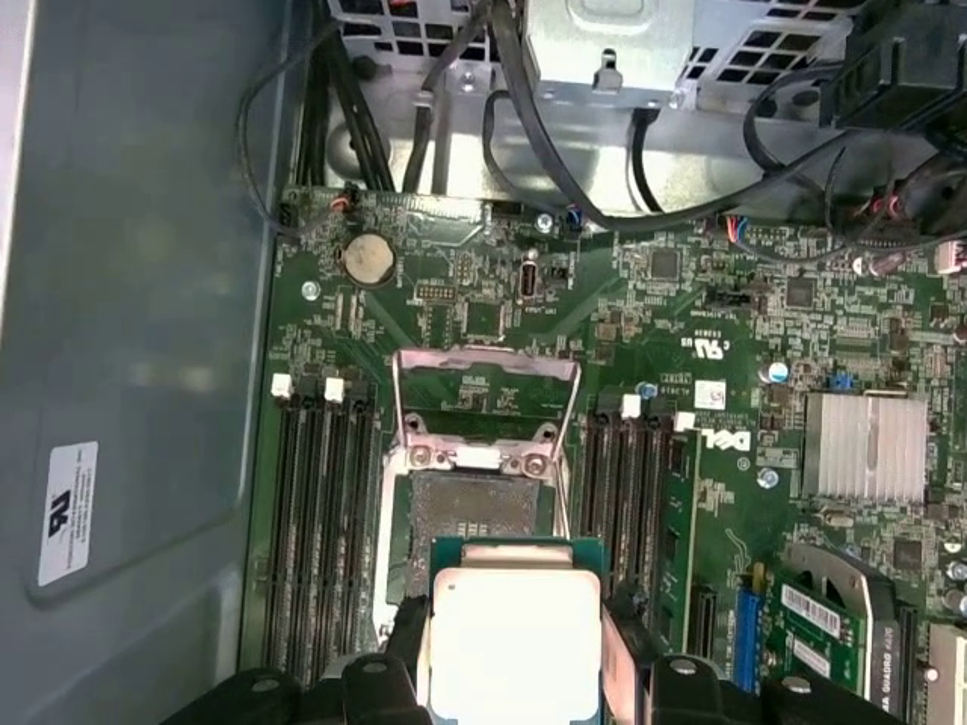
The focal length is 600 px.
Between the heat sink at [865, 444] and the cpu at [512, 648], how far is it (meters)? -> ~0.174 meters.
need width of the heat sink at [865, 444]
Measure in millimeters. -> ~47 millimeters.
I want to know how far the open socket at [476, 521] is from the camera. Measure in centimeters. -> ~24.4 centimeters.
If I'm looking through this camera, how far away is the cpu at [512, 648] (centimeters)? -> ~14.9 centimeters.
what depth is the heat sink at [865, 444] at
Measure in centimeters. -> ~23.6 centimeters.
